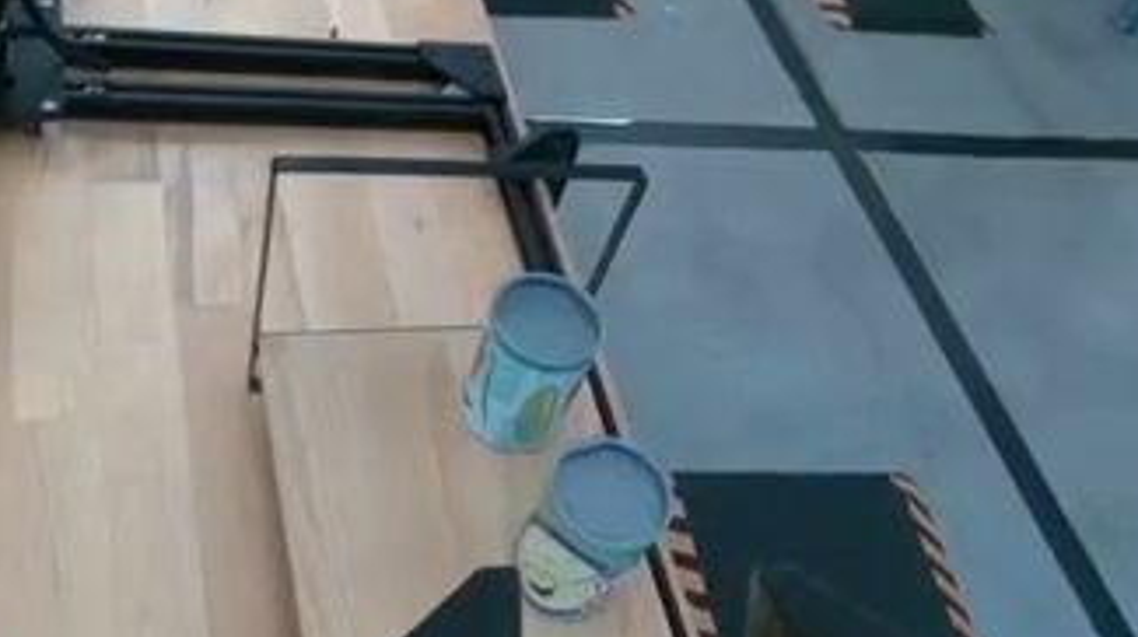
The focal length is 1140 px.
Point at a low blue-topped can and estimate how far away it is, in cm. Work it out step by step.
Position in the image: (537, 341)
Opposite edges: (500, 450), (563, 279)
Size in the image = √((563 − 500)² + (450 − 279)²) = 182 px
Real size ≈ 10.4 cm
Distance = focal length × real size ÷ size in the image = 1140 × 10.4 ÷ 182 = 65.1 cm
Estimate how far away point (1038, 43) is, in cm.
302.2
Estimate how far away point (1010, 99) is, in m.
2.82
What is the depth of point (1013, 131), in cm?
274.1
